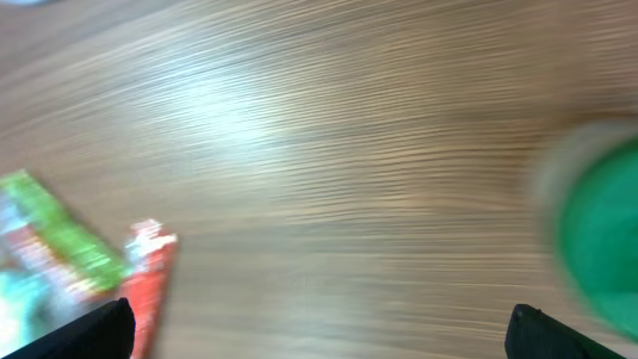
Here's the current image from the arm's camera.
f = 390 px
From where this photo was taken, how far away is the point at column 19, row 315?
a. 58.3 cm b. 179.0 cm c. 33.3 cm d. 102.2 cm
c. 33.3 cm
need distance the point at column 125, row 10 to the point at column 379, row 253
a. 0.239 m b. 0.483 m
a. 0.239 m
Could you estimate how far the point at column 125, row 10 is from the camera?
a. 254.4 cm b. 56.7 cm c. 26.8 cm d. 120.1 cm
c. 26.8 cm
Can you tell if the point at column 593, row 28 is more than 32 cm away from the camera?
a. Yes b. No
b. No
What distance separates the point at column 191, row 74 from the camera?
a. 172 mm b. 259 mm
b. 259 mm
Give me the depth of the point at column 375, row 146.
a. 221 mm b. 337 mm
a. 221 mm
